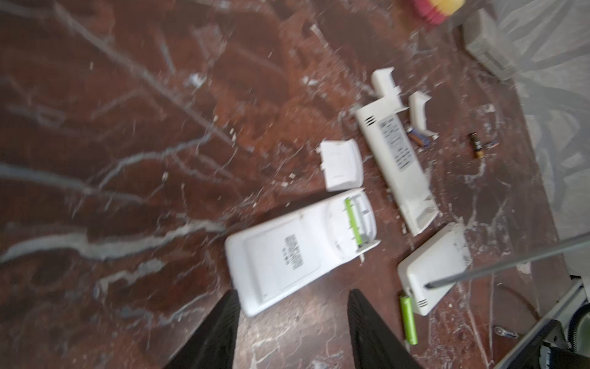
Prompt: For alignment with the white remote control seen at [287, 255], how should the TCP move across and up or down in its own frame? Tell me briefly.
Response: The gripper should go 0.003 m left and 0.032 m down.

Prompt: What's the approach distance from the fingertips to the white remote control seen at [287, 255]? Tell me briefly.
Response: About 0.060 m, forward only.

